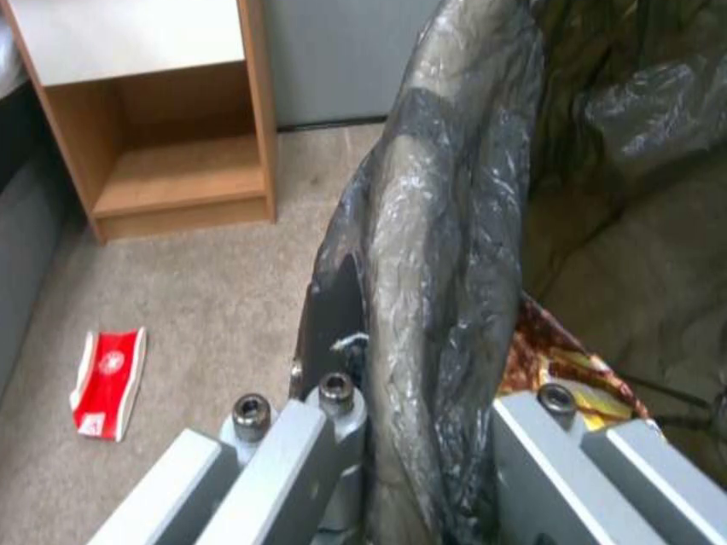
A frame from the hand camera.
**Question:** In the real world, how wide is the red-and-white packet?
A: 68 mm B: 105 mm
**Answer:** B

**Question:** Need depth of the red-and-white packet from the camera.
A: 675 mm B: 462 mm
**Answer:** A

